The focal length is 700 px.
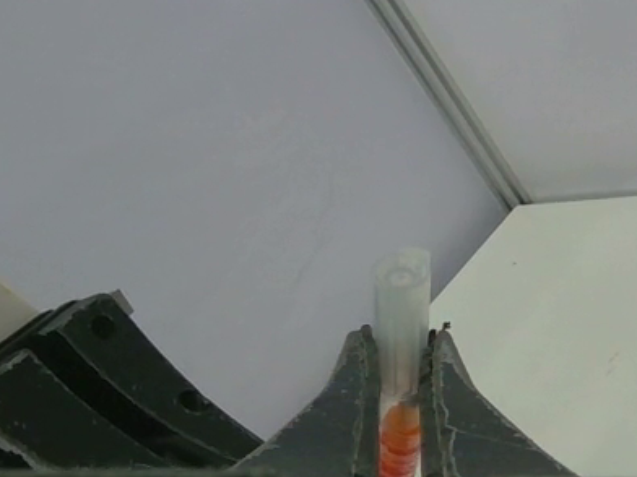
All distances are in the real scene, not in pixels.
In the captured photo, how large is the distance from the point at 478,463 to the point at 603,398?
0.544 m

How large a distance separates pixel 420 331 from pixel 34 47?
0.710m

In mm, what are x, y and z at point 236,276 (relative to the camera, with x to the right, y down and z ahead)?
(-91, 45, 829)

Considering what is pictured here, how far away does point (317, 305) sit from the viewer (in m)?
0.874

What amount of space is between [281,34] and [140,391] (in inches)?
28.25

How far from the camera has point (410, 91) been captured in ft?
3.060

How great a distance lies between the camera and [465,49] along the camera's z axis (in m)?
0.869

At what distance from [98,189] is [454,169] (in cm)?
46.2

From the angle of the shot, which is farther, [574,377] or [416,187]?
[416,187]

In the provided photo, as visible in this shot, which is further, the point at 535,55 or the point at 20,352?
the point at 535,55

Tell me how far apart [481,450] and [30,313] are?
16.9 cm

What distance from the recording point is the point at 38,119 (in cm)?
74.3

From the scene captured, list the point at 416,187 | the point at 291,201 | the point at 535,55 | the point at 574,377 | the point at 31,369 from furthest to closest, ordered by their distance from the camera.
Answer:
the point at 416,187, the point at 291,201, the point at 535,55, the point at 574,377, the point at 31,369

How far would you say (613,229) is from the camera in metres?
0.757

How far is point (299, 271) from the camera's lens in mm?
864

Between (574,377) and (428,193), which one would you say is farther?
(428,193)

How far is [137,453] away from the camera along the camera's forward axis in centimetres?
18.5

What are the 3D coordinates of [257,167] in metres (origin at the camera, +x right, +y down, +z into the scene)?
(-0.068, -0.082, 0.842)

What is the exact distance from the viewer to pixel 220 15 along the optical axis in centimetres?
82.4

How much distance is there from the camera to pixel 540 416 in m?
0.595

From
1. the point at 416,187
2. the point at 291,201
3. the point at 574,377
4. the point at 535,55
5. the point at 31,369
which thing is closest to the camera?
the point at 31,369

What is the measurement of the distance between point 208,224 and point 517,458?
2.472ft

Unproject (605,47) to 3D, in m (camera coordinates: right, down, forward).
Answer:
(0.302, -0.201, 0.712)
